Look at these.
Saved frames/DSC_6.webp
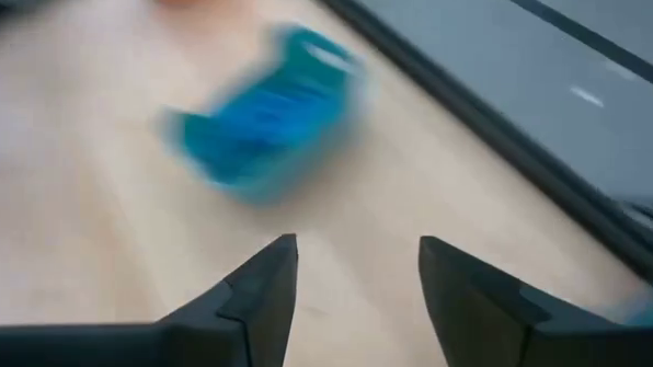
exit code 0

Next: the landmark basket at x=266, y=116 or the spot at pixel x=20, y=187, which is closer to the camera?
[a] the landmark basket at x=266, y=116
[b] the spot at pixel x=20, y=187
[a] the landmark basket at x=266, y=116
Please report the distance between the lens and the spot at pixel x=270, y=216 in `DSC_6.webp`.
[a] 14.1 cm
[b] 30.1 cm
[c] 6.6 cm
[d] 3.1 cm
[b] 30.1 cm
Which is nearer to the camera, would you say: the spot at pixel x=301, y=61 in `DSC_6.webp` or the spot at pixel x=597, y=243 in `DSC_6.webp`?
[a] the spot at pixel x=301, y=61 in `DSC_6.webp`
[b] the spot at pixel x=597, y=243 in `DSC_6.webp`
[b] the spot at pixel x=597, y=243 in `DSC_6.webp`
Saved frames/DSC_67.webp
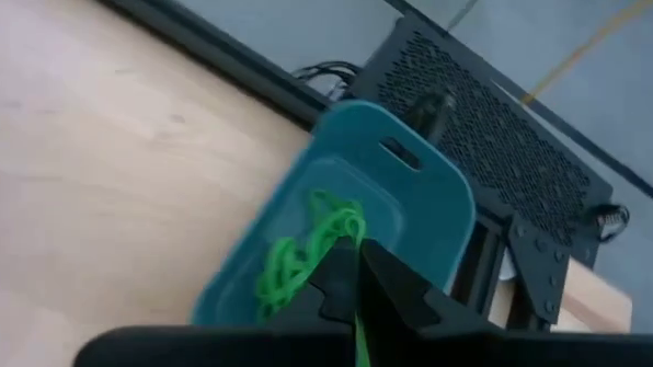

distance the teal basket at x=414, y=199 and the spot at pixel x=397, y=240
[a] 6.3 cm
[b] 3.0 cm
[b] 3.0 cm
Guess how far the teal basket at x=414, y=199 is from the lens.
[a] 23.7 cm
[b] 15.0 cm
[a] 23.7 cm
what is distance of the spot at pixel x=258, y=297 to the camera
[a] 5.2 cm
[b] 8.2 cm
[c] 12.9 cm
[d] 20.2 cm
[d] 20.2 cm
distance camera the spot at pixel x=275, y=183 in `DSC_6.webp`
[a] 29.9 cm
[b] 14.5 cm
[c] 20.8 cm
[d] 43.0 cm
[a] 29.9 cm
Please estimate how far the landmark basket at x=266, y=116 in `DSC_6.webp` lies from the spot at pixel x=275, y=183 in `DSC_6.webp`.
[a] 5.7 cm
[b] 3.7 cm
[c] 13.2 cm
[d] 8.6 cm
[a] 5.7 cm
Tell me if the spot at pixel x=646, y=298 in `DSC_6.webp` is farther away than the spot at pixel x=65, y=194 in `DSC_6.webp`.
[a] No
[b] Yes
[a] No
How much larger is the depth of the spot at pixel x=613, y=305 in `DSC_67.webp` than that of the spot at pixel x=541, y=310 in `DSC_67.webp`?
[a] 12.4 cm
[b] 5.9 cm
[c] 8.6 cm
[b] 5.9 cm
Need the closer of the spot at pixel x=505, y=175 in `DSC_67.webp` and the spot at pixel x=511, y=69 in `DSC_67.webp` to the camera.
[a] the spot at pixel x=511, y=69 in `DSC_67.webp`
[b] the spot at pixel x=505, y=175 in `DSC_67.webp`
[b] the spot at pixel x=505, y=175 in `DSC_67.webp`
